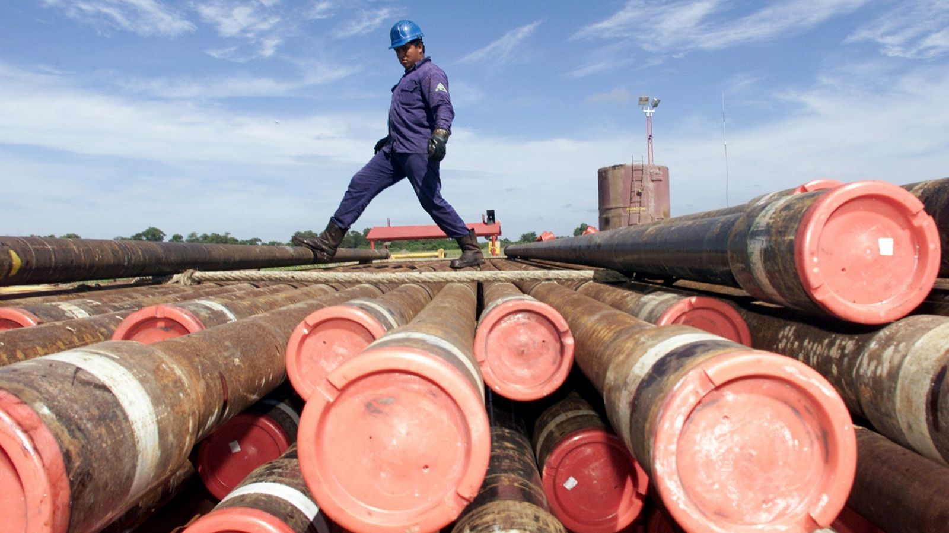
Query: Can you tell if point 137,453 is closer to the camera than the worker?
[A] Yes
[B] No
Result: A
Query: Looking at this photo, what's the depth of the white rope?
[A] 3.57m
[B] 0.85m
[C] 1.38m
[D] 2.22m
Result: A
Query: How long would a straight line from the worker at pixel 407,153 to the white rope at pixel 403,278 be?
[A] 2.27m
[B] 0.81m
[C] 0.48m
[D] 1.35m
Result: D
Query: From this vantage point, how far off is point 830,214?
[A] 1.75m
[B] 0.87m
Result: A
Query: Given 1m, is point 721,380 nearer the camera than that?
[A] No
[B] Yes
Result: A
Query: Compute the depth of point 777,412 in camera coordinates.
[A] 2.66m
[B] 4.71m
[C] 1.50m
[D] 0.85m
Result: C
